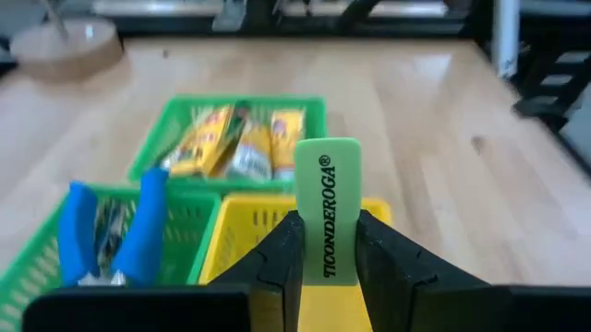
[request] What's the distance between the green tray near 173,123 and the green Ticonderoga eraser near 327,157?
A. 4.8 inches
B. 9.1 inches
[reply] B.
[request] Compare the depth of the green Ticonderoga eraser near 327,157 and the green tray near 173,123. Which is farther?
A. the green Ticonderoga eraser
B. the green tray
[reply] B.
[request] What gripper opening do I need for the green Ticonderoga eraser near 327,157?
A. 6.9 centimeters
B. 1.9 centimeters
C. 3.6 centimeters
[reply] B.
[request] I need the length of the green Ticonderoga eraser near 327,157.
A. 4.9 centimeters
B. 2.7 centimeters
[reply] A.
